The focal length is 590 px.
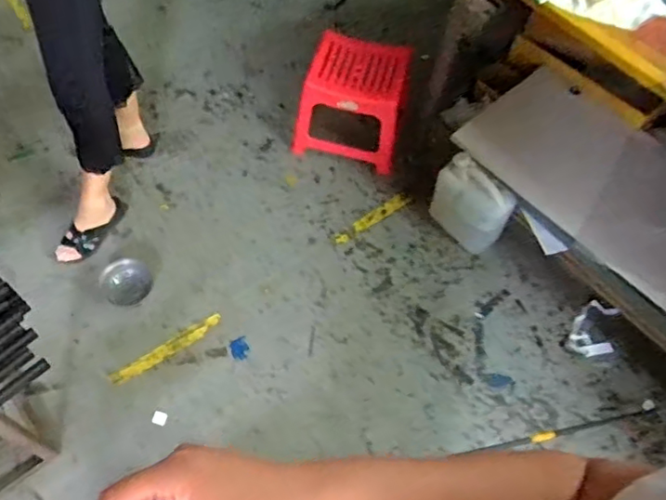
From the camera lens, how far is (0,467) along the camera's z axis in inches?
53.26

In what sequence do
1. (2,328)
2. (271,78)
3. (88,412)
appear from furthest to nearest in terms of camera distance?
1. (271,78)
2. (88,412)
3. (2,328)

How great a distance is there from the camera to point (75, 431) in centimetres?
134.2

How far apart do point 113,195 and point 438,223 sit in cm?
88.6

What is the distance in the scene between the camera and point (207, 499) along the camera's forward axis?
0.325 metres

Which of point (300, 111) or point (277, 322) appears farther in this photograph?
point (300, 111)

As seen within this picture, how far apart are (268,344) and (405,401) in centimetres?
36.0

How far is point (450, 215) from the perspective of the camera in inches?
62.34

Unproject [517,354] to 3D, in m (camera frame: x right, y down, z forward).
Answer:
(0.455, 0.258, 1.479)

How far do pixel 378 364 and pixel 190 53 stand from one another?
117.1cm

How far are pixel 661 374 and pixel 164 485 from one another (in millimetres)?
1427

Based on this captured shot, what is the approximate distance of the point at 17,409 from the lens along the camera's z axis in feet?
4.409

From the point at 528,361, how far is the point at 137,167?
118.2 centimetres

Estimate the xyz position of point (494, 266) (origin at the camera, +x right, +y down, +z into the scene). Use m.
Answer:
(0.430, 0.044, 1.599)

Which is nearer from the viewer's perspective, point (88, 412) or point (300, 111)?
point (88, 412)

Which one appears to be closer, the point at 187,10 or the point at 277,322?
the point at 277,322

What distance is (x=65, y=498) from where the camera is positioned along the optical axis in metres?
1.279

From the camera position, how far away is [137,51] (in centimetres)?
187.9

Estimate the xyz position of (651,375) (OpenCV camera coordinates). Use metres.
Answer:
(0.767, 0.304, 1.460)

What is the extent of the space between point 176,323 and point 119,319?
143 mm

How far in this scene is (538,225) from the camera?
1.446 metres

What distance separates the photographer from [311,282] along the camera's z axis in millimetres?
1555

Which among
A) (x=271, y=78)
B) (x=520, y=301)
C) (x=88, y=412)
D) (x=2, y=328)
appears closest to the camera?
(x=2, y=328)
